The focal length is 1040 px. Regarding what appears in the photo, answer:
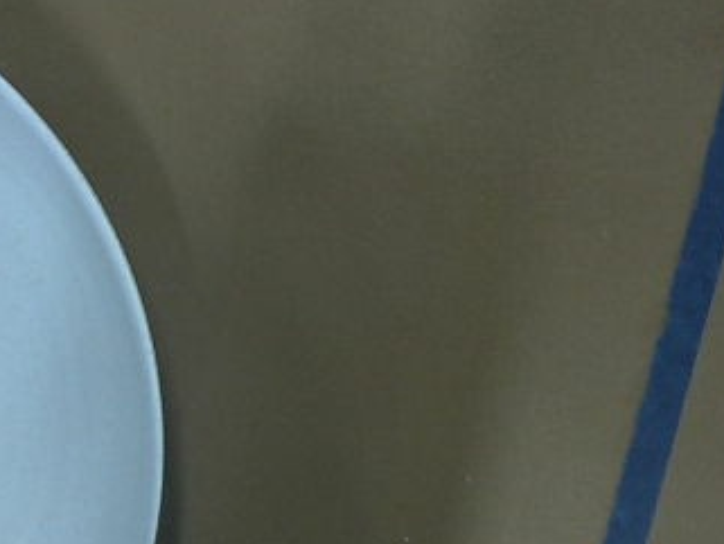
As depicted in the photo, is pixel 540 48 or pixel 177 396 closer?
pixel 540 48

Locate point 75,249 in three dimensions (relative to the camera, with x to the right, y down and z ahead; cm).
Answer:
(-7.0, -0.6, 25.3)

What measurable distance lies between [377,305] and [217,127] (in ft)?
0.196

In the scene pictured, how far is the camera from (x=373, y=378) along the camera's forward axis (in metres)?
0.262

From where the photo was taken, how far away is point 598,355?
0.833ft

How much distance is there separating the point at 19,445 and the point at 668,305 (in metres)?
0.167

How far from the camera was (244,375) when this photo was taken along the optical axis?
0.874 ft

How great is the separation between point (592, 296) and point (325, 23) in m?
0.093

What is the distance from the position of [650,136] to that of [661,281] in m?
0.035

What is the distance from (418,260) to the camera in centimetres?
25.7

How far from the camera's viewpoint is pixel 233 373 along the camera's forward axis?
0.267 m

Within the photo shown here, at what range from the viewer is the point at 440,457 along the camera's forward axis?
0.262 metres

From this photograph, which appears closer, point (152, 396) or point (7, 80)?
point (152, 396)

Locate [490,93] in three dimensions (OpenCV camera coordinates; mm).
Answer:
(31, -43, 250)

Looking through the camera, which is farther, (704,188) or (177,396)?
(177,396)

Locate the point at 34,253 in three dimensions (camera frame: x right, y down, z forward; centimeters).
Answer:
(-8.2, -0.5, 26.2)

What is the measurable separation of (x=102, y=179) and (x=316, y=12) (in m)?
0.069

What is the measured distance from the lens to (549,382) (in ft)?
0.841

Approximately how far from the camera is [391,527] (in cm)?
26.6

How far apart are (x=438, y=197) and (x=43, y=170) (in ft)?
0.312

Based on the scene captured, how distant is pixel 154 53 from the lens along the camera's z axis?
25.9 cm
